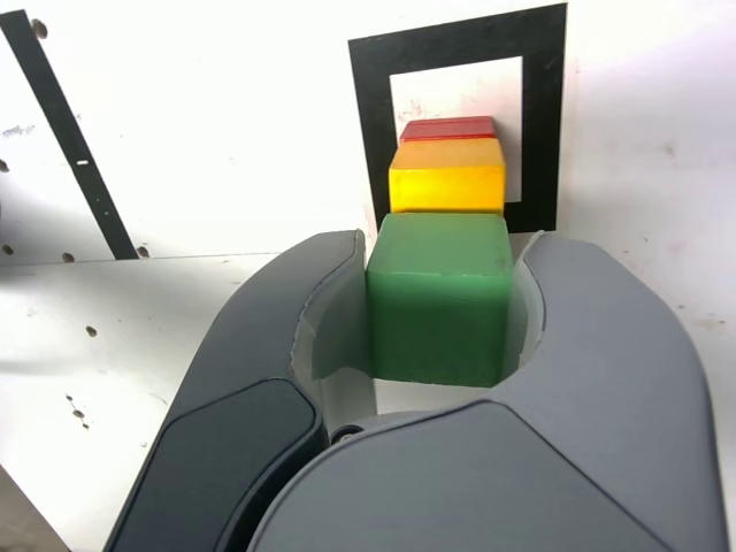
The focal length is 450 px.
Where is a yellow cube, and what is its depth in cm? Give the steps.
Location: (435, 175)
Edges: (389, 176), (504, 176)
Apparent size = 504 - 389 = 115 px
Real size ≈ 3.9 cm
Distance from the camera = focal length × real size / apparent size = 450 × 3.9 / 115 = 15.3 cm
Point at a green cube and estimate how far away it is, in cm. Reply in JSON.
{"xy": [430, 321], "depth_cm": 11.4}
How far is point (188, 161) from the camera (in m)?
0.262
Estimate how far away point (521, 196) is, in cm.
23.4
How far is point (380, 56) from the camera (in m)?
0.214
